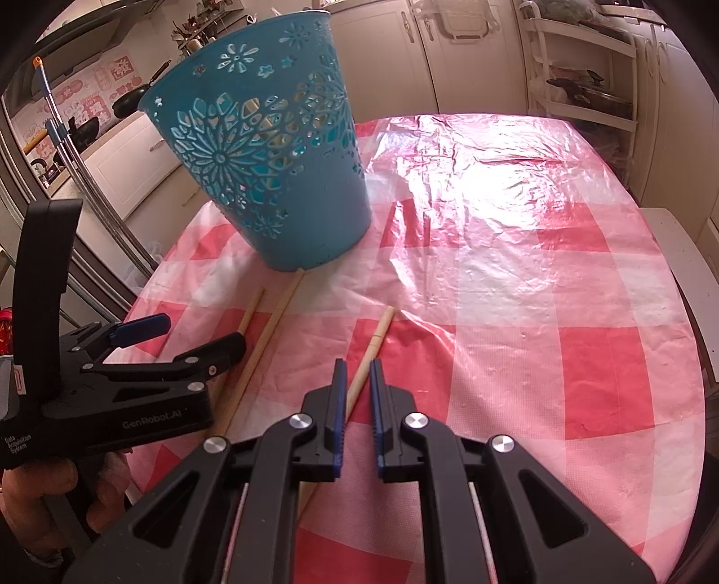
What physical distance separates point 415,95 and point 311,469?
117.2cm

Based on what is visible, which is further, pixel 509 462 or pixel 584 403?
pixel 584 403

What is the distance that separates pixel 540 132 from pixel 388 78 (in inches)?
34.81

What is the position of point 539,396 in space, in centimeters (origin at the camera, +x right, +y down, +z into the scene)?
(7.9, 4.2, 9.7)

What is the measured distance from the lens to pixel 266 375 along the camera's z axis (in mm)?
146

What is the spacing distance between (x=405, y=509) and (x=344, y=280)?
5.26 inches

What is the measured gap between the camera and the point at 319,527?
0.088 m

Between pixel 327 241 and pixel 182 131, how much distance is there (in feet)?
0.379

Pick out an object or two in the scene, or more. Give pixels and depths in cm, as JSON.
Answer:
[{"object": "checked tablecloth", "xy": [539, 292], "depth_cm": 12.7}, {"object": "teal cut-out basket", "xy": [270, 157], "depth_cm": 12.3}]

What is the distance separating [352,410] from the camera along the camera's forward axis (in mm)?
121

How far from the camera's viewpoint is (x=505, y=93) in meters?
0.694

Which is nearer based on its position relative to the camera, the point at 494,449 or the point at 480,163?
the point at 494,449

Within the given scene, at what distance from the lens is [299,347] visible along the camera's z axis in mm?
152

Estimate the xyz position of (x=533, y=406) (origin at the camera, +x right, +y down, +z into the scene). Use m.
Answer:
(0.075, 0.045, 0.095)

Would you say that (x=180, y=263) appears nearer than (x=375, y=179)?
No

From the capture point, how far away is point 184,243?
11.47 inches

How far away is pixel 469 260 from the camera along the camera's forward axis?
15.5 cm

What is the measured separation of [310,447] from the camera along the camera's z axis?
7.4 centimetres
